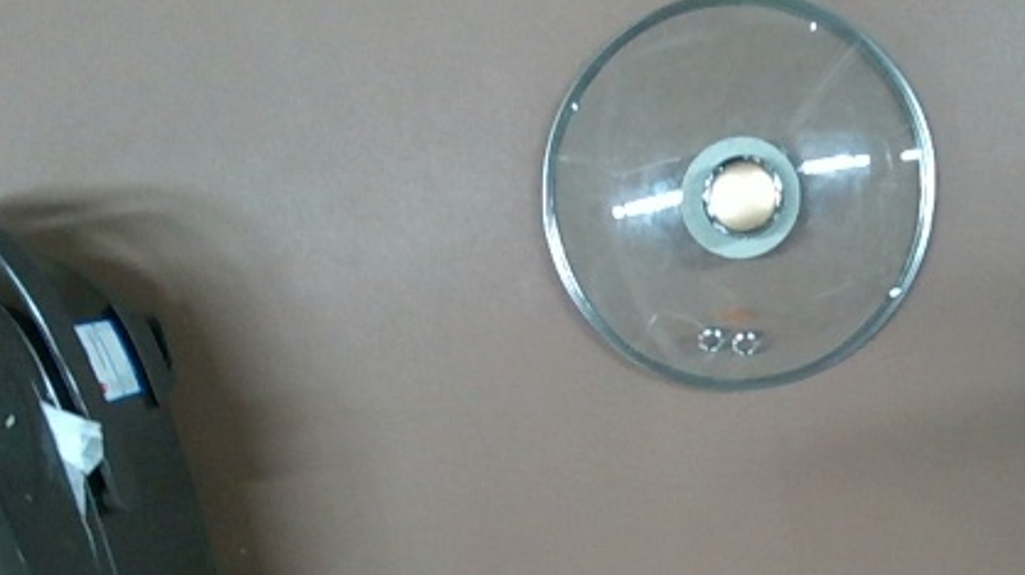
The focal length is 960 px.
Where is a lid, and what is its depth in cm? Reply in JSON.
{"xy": [741, 153], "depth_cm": 55.6}
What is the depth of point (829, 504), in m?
0.623
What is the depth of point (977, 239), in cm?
58.9
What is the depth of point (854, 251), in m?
0.591
